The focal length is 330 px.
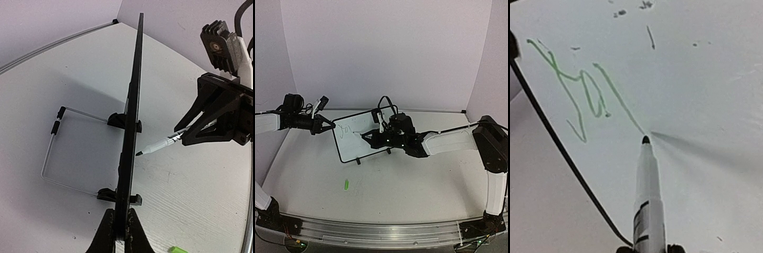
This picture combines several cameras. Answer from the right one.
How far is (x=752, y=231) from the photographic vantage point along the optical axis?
0.491 feet

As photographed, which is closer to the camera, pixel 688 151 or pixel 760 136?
pixel 760 136

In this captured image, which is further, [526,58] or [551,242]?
[551,242]

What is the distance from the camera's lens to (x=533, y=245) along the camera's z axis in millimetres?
337

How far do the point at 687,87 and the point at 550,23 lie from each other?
0.217ft

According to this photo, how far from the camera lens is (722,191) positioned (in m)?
0.142

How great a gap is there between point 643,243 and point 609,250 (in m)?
0.210

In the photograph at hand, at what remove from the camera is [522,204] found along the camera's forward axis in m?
0.384

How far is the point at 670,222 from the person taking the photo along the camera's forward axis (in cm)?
19.3

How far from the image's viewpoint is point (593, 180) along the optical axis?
211 millimetres

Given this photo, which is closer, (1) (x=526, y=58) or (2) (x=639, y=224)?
(2) (x=639, y=224)

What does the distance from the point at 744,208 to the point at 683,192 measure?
0.106 feet

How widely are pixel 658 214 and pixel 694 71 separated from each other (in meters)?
0.049

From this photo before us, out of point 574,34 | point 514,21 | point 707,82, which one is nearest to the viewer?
point 707,82

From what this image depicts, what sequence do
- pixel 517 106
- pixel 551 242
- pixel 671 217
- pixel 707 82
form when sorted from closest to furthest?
1. pixel 707 82
2. pixel 671 217
3. pixel 551 242
4. pixel 517 106

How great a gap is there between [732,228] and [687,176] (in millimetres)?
40

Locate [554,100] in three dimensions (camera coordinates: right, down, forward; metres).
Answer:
(-0.044, -0.013, 0.174)

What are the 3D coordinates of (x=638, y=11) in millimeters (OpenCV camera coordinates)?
(0, -37, 103)

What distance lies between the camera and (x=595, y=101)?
15.1 centimetres

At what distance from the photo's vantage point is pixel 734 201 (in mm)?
141

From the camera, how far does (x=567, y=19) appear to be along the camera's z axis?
0.410 feet

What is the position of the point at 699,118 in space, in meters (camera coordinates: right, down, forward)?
(0.023, -0.003, 0.119)

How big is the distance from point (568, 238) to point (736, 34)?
0.291 metres
